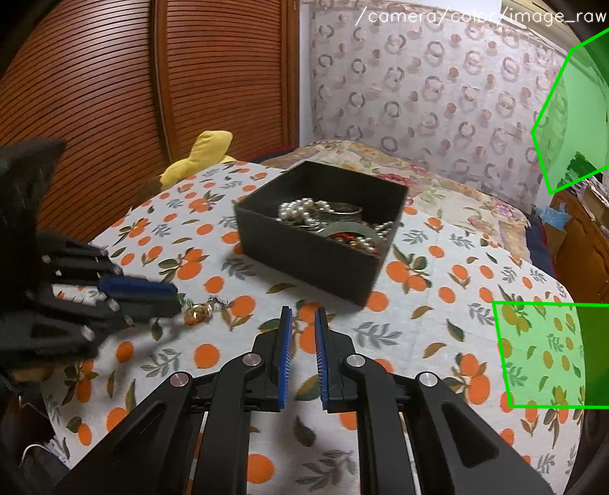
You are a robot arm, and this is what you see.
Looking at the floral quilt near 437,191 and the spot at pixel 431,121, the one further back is the spot at pixel 431,121.
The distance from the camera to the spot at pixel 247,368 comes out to 7 cm.
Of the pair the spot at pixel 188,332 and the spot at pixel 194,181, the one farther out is the spot at pixel 194,181.
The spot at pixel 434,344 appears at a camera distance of 15 cm.
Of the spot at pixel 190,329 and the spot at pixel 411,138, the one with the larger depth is the spot at pixel 411,138.
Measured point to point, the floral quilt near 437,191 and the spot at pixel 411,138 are 97 cm apart.
